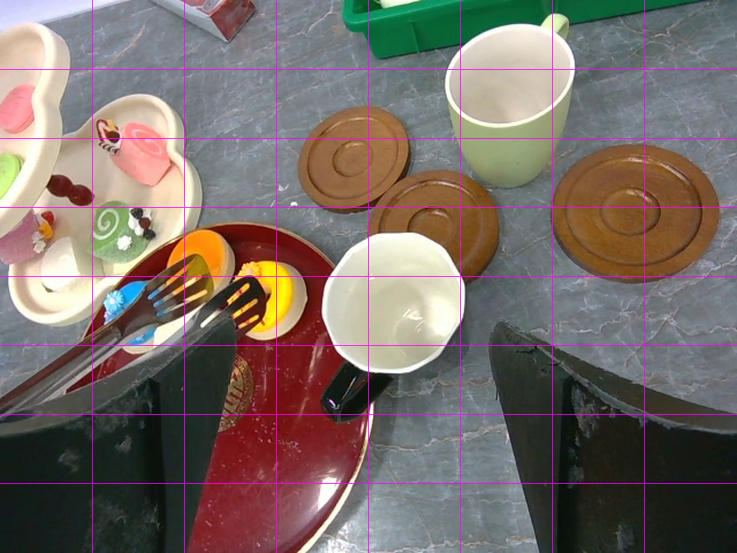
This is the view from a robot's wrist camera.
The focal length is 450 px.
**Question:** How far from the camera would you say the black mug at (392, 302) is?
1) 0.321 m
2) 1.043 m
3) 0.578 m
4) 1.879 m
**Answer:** 1)

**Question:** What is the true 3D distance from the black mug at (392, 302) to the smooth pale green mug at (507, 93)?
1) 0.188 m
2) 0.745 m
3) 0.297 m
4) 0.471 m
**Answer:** 1)

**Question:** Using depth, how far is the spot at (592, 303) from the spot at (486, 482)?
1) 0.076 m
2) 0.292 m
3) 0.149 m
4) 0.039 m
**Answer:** 3)

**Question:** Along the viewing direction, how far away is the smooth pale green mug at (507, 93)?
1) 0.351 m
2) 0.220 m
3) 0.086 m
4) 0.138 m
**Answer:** 1)

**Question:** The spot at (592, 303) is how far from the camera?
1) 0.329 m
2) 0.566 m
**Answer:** 1)

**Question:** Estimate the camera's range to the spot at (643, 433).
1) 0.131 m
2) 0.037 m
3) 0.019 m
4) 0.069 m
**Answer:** 4)

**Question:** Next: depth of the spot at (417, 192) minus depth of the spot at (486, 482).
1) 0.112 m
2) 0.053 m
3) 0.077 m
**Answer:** 3)

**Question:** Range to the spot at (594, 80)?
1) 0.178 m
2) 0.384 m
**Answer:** 2)

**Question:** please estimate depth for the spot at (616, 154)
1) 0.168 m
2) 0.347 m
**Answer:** 2)

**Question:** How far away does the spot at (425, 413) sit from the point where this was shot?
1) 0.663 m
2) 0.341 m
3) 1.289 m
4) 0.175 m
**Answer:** 2)

